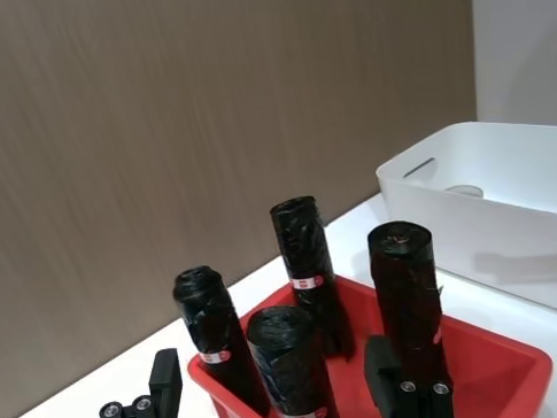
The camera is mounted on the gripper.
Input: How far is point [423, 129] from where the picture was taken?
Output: 78.0 centimetres.
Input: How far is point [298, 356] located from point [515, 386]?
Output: 18.5 centimetres.
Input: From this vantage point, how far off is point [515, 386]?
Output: 34.7 centimetres.
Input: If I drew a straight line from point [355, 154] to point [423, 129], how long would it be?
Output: 15.9 centimetres.
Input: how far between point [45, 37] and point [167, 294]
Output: 31.7 centimetres.
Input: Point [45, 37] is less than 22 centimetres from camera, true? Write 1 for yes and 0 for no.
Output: 0
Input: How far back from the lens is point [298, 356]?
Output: 27.6 centimetres.
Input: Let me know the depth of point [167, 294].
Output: 55.9 centimetres.
